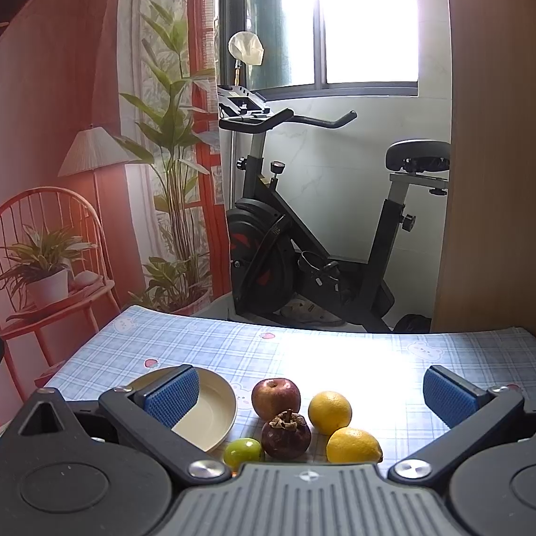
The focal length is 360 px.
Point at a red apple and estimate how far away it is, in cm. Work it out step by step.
Location: (273, 397)
Edges: (252, 404), (299, 390)
Size in pixels = sqrt((299 - 252)^2 + (404 - 390)^2) = 49 px
Real size: about 6.5 cm
Distance = focal length * real size / size in pixels = 360 * 6.5 / 49 = 47.8 cm
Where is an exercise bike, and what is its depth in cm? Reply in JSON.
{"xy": [278, 260], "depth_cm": 137.1}
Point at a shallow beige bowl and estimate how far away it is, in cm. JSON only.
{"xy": [208, 422], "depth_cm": 45.6}
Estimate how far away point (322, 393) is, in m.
0.444
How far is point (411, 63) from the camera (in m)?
1.199
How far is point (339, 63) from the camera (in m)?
1.376
